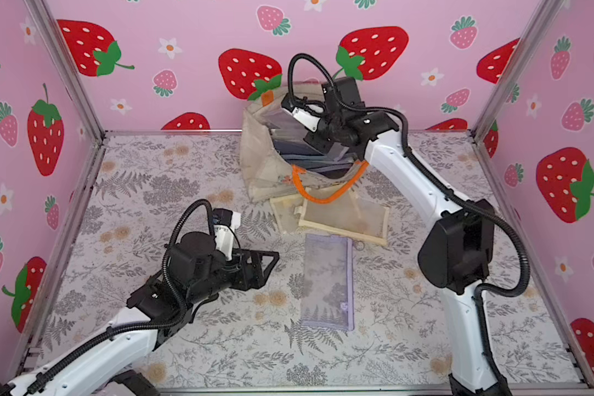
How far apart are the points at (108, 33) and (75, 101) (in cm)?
24.2
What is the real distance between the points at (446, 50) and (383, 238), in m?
0.529
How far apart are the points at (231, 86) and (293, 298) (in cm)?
60.6
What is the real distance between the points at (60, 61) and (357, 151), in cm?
80.7
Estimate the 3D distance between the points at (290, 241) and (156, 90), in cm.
58.1
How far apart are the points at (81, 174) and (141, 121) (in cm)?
23.6
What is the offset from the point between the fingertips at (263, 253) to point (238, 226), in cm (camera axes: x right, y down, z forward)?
-4.5, -6.3, -5.7
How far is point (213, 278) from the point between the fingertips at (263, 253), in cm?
15.0
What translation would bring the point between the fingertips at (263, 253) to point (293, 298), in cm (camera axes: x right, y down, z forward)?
6.6, 12.3, 10.8
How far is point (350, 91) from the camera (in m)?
0.734
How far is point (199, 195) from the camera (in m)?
1.097
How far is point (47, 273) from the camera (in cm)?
99.4
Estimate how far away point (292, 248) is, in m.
0.992
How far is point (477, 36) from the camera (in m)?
1.033
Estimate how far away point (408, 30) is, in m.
1.023
